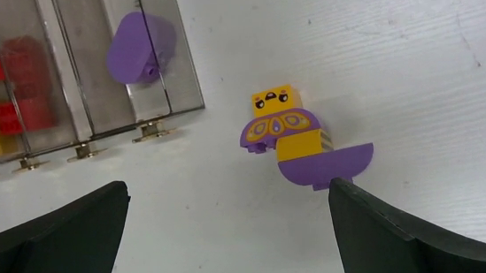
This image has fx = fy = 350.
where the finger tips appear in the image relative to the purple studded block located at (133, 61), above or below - Below.
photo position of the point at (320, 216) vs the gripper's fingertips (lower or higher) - Lower.
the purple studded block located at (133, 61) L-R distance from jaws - 0.085 m to the left.
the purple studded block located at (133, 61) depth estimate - 0.299 m.
